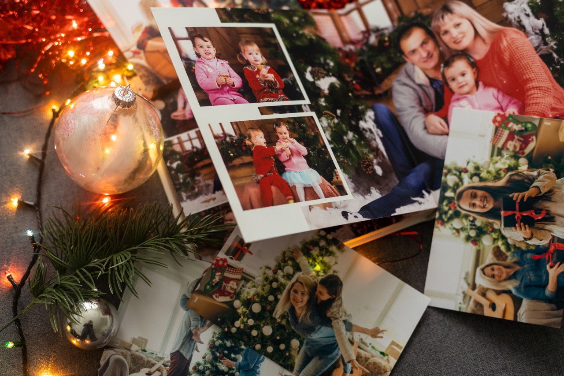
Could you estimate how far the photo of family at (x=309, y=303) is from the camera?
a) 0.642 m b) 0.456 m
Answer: b
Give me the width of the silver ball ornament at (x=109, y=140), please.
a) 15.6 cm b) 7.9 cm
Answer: b
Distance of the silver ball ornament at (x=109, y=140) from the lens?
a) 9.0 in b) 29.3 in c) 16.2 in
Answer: c
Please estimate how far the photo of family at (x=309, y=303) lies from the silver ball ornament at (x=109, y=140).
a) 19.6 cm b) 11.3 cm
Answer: a
